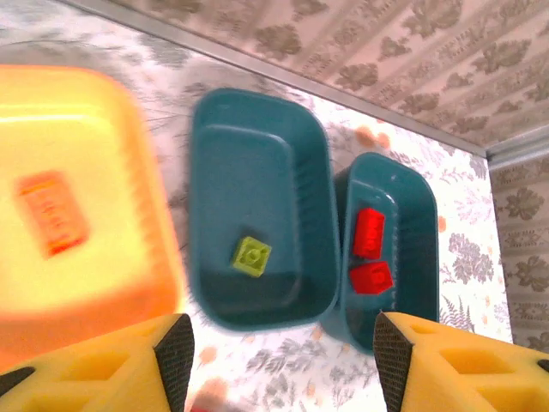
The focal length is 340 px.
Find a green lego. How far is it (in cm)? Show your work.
Location: (252, 253)
Endpoints: (244, 272), (259, 241)
Span in pixels = sqrt((259 - 244)**2 + (272 - 241)**2) = 34 px
Physical span ~ 3.7 cm
Depth = focal length * physical span / span in pixels = 340 * 3.7 / 34 = 37.0 cm
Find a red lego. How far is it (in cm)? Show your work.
Location: (371, 278)
Endpoints: (352, 285), (389, 273)
Span in pixels = sqrt((389 - 352)**2 + (285 - 273)**2) = 39 px
Physical span ~ 5.0 cm
Depth = focal length * physical span / span in pixels = 340 * 5.0 / 39 = 43.6 cm
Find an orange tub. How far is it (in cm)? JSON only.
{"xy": [90, 261], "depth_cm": 30.6}
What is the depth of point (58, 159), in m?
0.311
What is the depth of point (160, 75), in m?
0.386
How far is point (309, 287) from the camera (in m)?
0.390
